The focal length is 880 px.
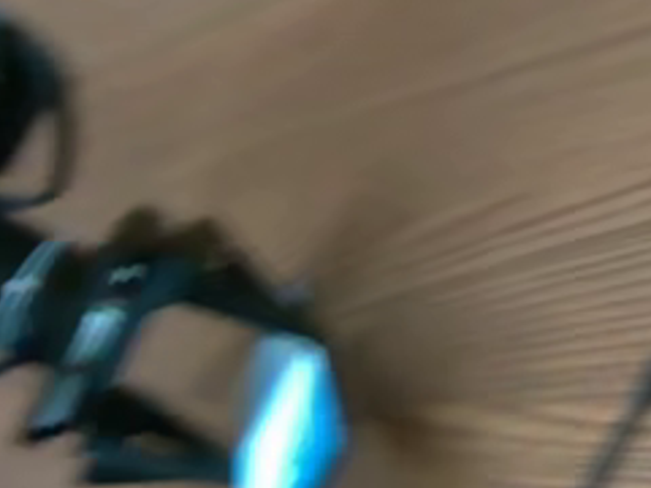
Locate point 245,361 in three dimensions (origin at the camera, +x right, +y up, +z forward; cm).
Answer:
(-4.9, -7.8, 58.9)

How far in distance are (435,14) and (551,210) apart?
0.709 feet

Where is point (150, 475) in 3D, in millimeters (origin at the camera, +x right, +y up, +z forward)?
(-74, -102, 399)

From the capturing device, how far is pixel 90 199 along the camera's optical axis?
900 mm

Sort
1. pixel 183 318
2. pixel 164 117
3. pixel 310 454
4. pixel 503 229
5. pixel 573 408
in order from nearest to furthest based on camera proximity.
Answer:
pixel 310 454
pixel 573 408
pixel 503 229
pixel 183 318
pixel 164 117

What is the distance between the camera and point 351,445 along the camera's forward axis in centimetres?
48.1

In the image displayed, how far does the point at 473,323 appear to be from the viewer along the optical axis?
1.495 ft

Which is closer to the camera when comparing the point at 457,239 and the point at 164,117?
the point at 457,239

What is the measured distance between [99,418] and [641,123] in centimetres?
29.4

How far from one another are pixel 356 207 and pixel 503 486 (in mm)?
234

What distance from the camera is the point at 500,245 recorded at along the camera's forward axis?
0.466 m

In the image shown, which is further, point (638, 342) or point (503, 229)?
point (503, 229)

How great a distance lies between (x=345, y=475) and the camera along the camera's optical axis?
475 millimetres

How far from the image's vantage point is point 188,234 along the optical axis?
385 mm

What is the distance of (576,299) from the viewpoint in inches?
16.22

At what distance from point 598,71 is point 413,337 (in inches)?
7.00

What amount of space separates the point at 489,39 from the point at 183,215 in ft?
1.009

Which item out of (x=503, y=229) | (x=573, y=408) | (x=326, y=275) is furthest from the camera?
(x=326, y=275)

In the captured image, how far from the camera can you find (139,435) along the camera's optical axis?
1.368 ft

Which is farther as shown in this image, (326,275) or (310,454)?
(326,275)

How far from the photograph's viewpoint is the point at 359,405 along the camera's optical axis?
492 millimetres

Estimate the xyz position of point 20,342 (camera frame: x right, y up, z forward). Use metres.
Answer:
(-0.119, -0.040, 0.376)

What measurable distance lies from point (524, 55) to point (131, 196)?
428mm
